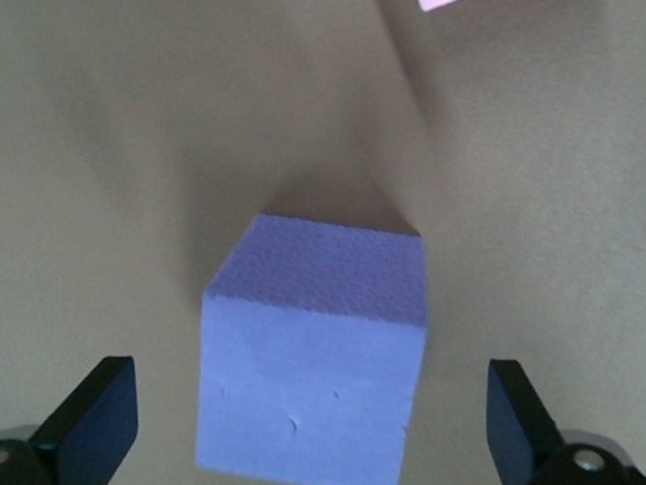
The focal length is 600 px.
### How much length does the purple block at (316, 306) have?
8 cm.

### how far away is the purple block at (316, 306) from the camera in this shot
15 cm.

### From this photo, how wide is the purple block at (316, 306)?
6 cm.

